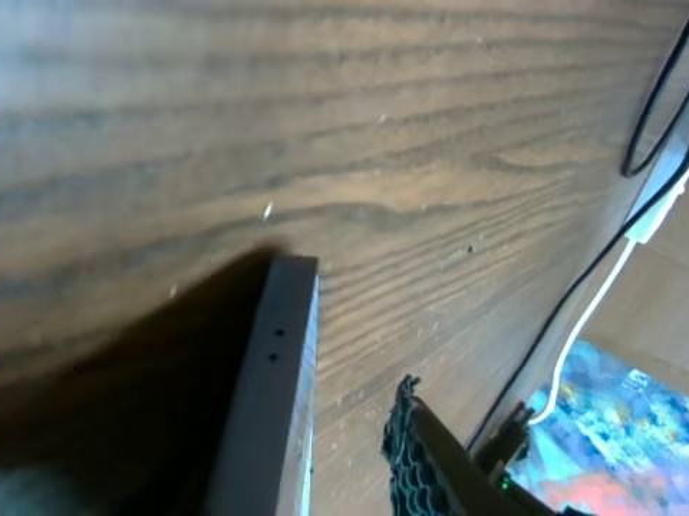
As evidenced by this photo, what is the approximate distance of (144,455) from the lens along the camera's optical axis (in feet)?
0.26

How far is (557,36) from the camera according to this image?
0.13 metres

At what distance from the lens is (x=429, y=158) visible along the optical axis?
0.11m

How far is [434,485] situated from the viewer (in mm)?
71

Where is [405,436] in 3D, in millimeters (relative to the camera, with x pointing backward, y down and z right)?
(-88, 33, 11)

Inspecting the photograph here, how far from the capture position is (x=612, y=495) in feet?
3.28

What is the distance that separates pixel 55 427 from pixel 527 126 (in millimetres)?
143

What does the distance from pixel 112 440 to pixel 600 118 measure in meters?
0.22

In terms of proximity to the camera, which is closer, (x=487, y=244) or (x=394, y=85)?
(x=394, y=85)

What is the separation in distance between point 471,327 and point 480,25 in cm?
14.6

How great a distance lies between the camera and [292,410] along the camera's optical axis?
0.200 feet

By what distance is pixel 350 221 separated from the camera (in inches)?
3.74

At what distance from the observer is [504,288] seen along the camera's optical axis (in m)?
0.23

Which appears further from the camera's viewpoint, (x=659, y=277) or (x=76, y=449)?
(x=659, y=277)

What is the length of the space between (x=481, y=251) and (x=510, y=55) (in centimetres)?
7.4

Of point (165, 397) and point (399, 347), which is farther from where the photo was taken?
point (399, 347)

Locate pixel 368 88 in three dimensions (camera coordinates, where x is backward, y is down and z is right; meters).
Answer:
(-0.079, -0.029, 0.004)
